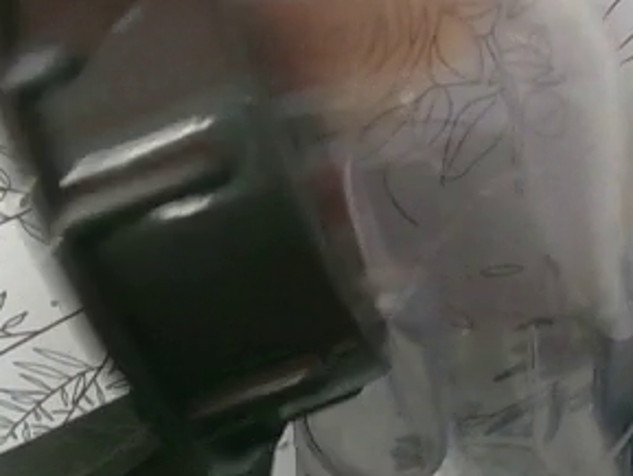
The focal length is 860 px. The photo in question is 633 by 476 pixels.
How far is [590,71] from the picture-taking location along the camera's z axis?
0.122 metres

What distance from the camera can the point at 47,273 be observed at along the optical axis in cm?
15.7

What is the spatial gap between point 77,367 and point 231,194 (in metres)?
0.094

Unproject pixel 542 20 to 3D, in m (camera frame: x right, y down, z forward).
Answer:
(0.032, -0.031, 0.119)

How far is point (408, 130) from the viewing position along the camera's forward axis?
0.428ft

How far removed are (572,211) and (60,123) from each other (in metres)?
0.080

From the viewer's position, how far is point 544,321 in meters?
0.144

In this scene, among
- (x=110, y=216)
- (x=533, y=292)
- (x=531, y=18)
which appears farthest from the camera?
(x=533, y=292)

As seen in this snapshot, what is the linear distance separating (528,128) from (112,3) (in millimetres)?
65

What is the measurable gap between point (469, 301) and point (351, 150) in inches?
1.31

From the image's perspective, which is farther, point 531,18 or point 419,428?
point 419,428

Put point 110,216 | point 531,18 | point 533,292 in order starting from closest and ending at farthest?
point 110,216 < point 531,18 < point 533,292

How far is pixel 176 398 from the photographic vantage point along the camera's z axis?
0.095 metres

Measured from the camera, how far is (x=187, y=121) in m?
0.084

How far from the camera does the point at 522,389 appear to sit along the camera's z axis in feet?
0.495

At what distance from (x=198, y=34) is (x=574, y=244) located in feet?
0.248

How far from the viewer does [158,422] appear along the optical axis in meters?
0.097

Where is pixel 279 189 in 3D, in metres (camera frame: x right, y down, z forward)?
(-0.003, -0.005, 0.085)

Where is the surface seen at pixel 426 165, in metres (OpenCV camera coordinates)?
(0.017, -0.011, 0.133)

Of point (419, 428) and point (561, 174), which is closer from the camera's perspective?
point (561, 174)

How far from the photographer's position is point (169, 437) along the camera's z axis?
0.319ft

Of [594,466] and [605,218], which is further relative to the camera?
[594,466]

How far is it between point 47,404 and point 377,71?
0.094 metres
